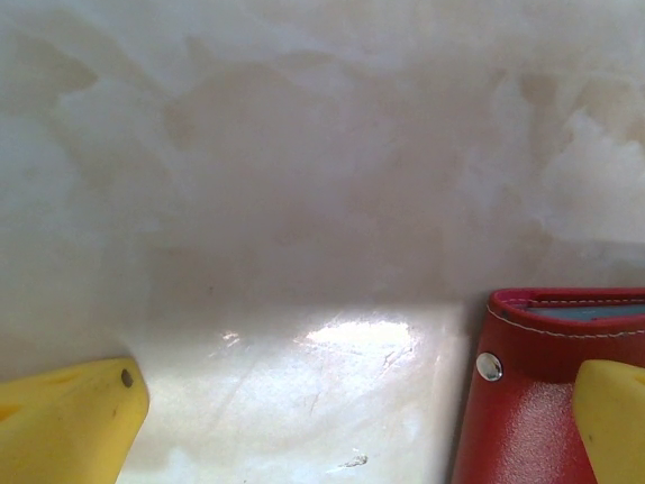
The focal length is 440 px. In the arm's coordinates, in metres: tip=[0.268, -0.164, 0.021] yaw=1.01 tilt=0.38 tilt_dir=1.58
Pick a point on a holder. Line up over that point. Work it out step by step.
Holder: pixel (523, 405)
Going straight down, the gripper lands at: (340, 351)
Gap right in the picture ~ 0.039 m
Gap up in the picture ~ -0.011 m
Picture right, in the arm's axes = (cos(yaw), sin(yaw)) = (cos(1.01), sin(1.01)) = (0.532, 0.847)
Picture up, in the arm's axes = (-sin(yaw), cos(yaw)) = (-0.847, 0.532)
Move = gap right * picture right + gap up * picture up = 0.039 * (0.532, 0.847) + (-0.011) * (-0.847, 0.532) = (0.030, 0.027) m
Target = tip + move = (0.268, -0.164) + (0.030, 0.027) = (0.298, -0.137) m
Distance to move = sqrt(0.030**2 + 0.027**2) = 0.040 m
Already lined up (within 0.02 m)? 0.040 >= 0.02, so no
